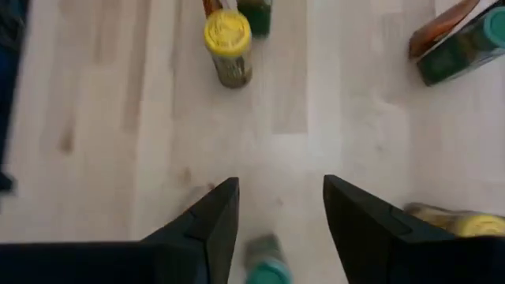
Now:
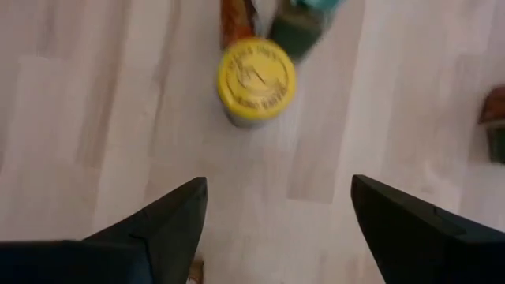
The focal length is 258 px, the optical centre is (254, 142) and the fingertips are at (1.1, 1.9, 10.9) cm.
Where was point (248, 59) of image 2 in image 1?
[220, 21]
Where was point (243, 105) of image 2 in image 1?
[220, 45]
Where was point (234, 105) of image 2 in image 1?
[215, 47]
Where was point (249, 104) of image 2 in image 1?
[224, 43]
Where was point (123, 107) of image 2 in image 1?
[150, 88]
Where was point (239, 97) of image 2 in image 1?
[217, 41]
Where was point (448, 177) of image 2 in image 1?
[393, 101]
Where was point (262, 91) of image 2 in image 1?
[230, 36]
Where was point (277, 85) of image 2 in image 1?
[239, 31]
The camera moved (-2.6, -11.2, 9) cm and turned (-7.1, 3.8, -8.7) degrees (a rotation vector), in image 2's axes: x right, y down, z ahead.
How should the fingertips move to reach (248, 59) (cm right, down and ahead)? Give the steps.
Match in image 1: (220, 21)
Lens distortion: small
Corrected for the turn = (220, 21) rotated by (7.1, -3.8, 8.7) degrees = (222, -27)
Shift in y = -27 - 59 = -86 px
Pixels from centre = -27 - 142 = -169 px
Depth = (focal length × move down - pixels from centre × move ahead) / shift = (258 × (-11.2) - (-169) × 9) / (-86) = (-2889.6 - (-1521)) / (-86) = -1368.6 / (-86) = 15.9 cm
Right of the camera = (x - centre x) × depth / focal length = (248 - 254) × 15.9 / 258 = -0.4 cm
Down from the camera = (y - centre y) × depth / focal length = (59 - 142) × 15.9 / 258 = -5.1 cm
Offset = (right, down, depth) - fingertips = (-0.4, -5.1, 15.9) - (1.1, 1.9, 10.9) = (-1.5, -7.0, 5.0) cm
Would the fingertips close on that exact spot? no
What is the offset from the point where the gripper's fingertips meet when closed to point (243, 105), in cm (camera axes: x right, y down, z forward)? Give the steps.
Match in image 1: (220, 45)
Lens distortion: small
Corrected for the turn = (220, 45) rotated by (7.1, -3.8, 8.7) degrees = (219, 0)
Shift in y = 0 - 105 = -105 px
Pixels from centre = 0 - 142 = -142 px
Depth = (focal length × move down - pixels from centre × move ahead) / shift = (258 × (-11.2) - (-142) × 9) / (-105) = (-2889.6 - (-1278)) / (-105) = -1611.6 / (-105) = 15.3 cm
Right of the camera = (x - centre x) × depth / focal length = (243 - 254) × 15.3 / 258 = -0.7 cm
Down from the camera = (y - centre y) × depth / focal length = (105 - 142) × 15.3 / 258 = -2.2 cm
Offset = (right, down, depth) - fingertips = (-0.7, -2.2, 15.3) - (1.1, 1.9, 10.9) = (-1.8, -4.1, 4.4) cm
Would the fingertips close on that exact spot? no
